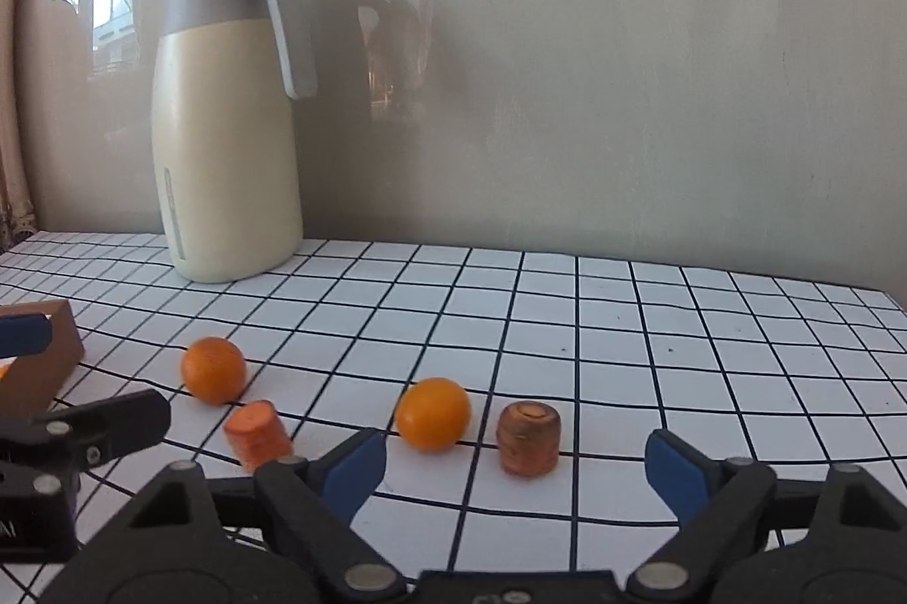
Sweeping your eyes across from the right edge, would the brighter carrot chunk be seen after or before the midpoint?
After
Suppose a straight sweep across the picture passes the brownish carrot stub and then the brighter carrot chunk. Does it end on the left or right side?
Left
